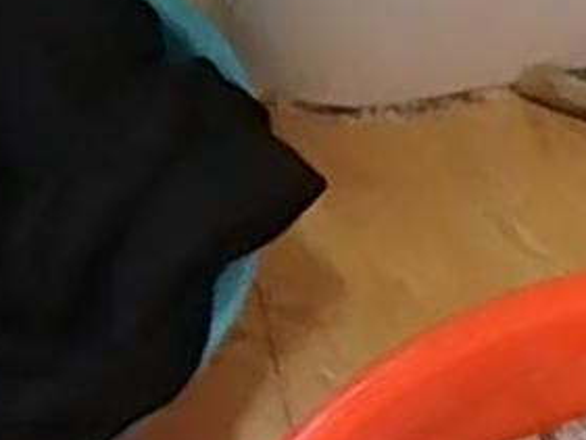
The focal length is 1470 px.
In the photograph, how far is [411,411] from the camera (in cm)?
72.9

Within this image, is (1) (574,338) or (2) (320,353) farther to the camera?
(2) (320,353)

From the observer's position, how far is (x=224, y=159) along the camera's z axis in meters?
0.794

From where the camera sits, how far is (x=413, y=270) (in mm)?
918

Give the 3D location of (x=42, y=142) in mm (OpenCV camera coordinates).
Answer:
(-132, -41, 778)

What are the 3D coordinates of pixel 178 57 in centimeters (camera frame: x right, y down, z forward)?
(-6.3, -8.9, 81.0)

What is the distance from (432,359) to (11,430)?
0.687 ft

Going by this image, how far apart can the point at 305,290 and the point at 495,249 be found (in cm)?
12.2

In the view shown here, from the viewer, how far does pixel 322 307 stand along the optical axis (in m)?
0.904

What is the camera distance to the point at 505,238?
92.2 cm

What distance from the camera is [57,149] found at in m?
0.779

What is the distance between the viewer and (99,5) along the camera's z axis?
31.89 inches

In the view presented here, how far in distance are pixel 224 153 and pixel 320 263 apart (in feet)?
0.483

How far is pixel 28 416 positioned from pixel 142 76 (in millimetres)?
197

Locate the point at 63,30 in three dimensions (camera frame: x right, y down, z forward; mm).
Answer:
(-123, -102, 795)

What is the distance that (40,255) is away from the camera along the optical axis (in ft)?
2.490

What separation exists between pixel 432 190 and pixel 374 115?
6.4cm

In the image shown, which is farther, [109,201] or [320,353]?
[320,353]

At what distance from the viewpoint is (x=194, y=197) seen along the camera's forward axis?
0.784 meters

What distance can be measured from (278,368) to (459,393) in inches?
6.86
